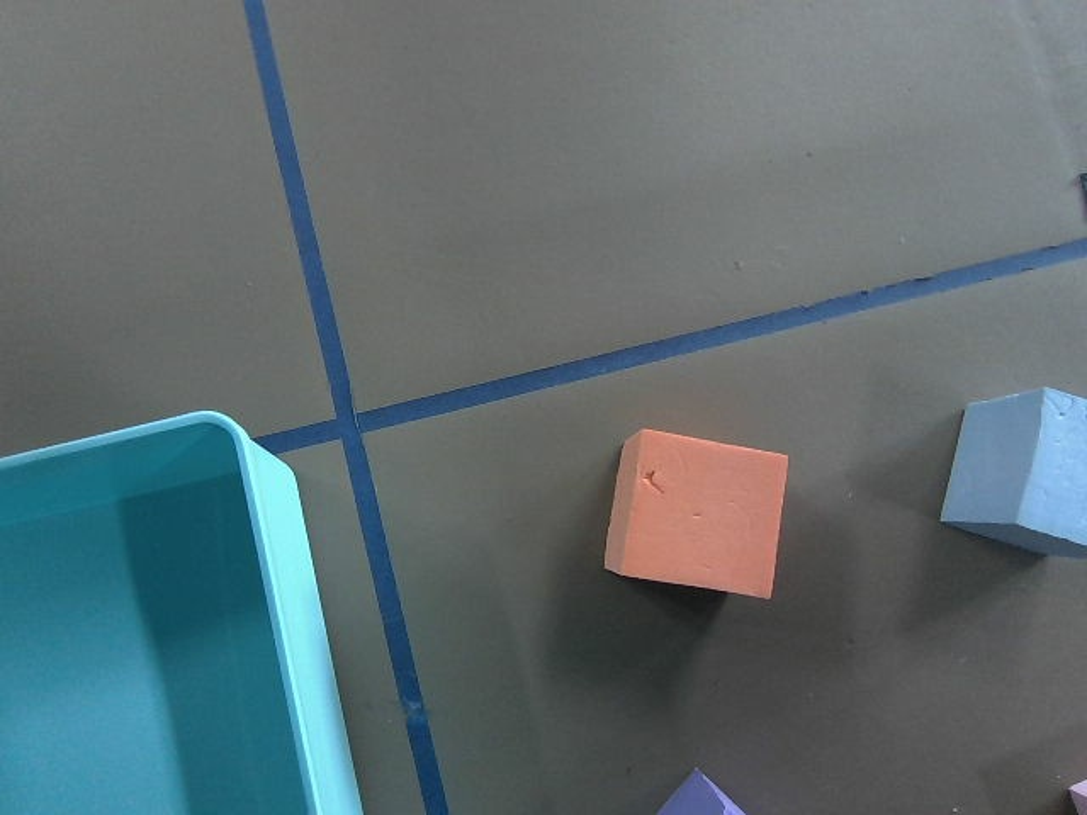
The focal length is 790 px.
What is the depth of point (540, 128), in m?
0.405
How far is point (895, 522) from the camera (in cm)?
39.0
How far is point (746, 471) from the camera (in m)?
0.328
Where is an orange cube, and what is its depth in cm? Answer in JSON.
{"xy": [697, 510], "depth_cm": 32.5}
